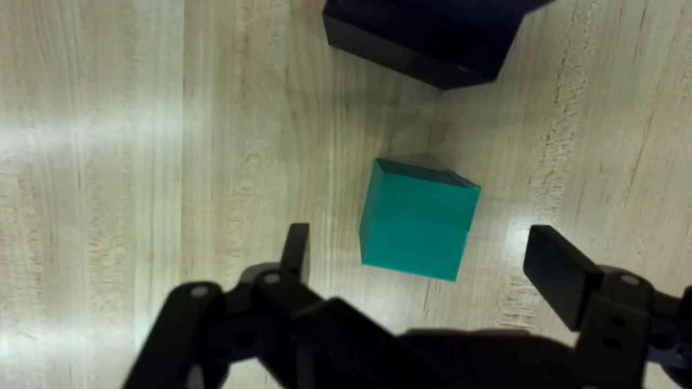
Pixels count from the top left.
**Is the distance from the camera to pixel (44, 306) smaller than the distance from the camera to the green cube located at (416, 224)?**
no

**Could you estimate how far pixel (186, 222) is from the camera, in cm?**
22.4 centimeters

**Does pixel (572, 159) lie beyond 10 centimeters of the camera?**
yes

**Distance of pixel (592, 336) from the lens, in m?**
0.085 meters

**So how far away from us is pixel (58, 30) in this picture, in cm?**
20.2 centimeters

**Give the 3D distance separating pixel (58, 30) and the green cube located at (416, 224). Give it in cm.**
20.4 centimeters

